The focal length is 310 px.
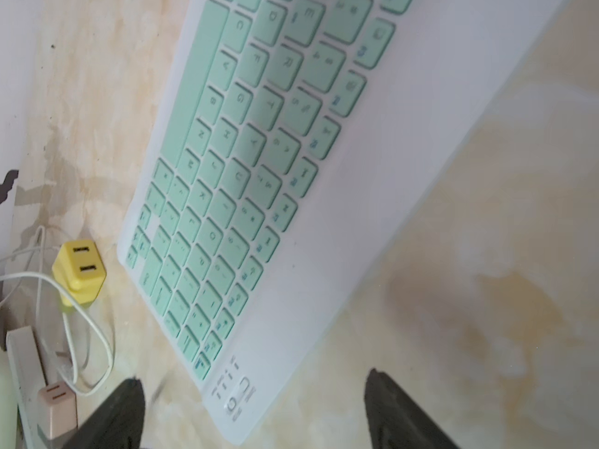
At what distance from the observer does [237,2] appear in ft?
0.496

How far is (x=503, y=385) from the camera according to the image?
0.349 feet

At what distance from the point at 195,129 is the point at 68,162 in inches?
8.12

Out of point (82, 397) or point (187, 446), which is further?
point (82, 397)

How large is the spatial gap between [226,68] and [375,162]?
0.093 meters

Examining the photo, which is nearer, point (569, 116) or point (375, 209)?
point (569, 116)

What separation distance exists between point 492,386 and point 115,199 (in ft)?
0.835

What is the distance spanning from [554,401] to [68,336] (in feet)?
1.215

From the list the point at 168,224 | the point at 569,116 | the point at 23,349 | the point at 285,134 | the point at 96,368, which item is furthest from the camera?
the point at 23,349

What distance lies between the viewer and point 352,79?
123 millimetres

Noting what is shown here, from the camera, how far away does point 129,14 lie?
0.687ft

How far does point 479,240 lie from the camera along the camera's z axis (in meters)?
0.106

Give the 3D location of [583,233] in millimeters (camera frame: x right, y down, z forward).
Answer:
(73, 2, 95)

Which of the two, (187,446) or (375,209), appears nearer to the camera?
(375,209)

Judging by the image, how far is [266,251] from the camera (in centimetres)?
15.0

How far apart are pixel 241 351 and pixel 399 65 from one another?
14.0 centimetres

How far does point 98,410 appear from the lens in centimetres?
7.2

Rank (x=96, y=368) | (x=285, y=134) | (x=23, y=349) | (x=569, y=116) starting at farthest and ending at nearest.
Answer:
(x=23, y=349) > (x=96, y=368) > (x=285, y=134) > (x=569, y=116)

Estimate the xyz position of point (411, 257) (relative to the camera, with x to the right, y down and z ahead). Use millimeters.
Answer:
(38, 11, 117)

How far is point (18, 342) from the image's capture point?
1.131ft

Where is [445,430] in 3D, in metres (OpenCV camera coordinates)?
(0.048, 0.065, 0.115)

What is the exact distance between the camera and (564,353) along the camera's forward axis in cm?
9.9

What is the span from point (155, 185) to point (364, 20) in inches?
6.02
